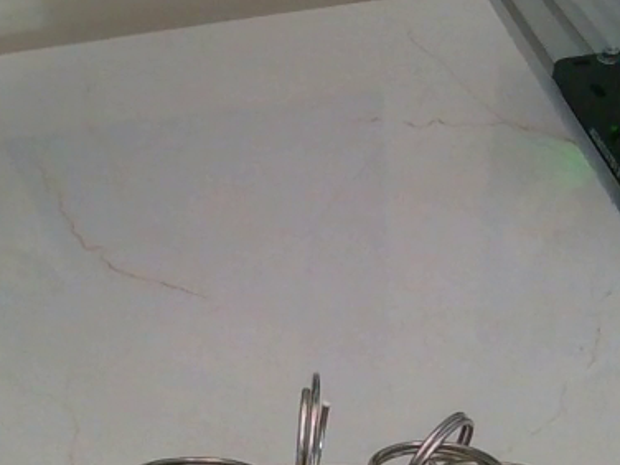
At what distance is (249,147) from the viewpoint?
1.377ft

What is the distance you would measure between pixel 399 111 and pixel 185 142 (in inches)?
5.62

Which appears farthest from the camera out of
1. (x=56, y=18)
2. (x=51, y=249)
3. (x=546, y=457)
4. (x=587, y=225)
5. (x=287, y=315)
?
(x=56, y=18)

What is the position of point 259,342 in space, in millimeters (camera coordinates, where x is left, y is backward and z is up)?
(24, -300, -51)

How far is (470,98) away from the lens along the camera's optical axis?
0.433m

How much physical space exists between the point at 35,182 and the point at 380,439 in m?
0.288

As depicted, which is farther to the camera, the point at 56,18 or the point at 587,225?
the point at 56,18

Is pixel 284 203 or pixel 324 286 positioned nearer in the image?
pixel 324 286

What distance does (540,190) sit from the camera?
0.357m

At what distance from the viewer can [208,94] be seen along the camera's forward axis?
475 millimetres

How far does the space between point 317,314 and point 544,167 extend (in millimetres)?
162

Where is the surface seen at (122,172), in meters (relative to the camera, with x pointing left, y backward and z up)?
(0.120, -0.416, 0.038)

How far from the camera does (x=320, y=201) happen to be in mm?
370

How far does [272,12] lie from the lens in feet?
2.063

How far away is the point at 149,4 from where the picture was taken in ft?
2.018

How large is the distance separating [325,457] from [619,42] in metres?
0.370

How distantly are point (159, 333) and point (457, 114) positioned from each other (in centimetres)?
23.5

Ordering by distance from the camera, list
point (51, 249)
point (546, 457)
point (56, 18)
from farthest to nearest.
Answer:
point (56, 18) > point (51, 249) > point (546, 457)

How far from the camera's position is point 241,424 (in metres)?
0.267

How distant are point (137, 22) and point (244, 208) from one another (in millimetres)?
338

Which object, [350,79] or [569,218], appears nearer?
[569,218]

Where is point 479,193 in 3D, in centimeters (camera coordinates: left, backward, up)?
(-9.3, -36.0, 2.1)

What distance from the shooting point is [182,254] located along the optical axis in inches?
13.77
